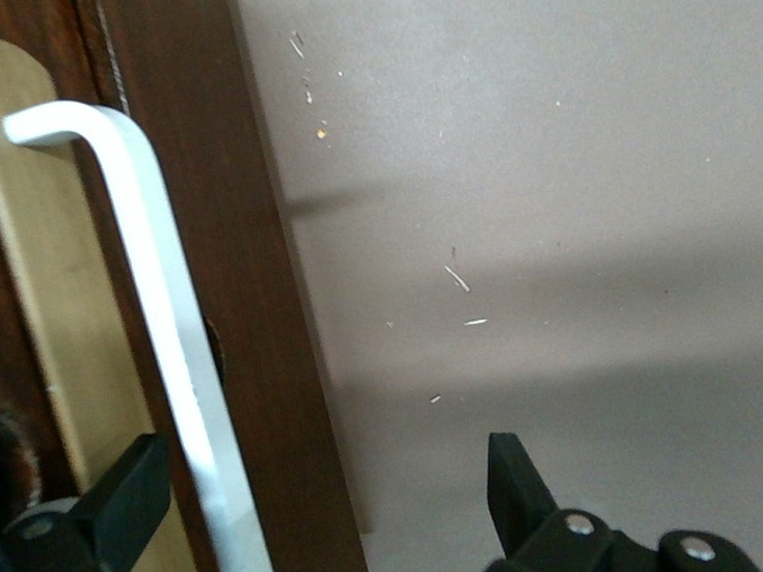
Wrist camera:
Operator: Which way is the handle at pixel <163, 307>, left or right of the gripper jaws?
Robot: left
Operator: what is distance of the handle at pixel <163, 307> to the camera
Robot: ~13.7 cm
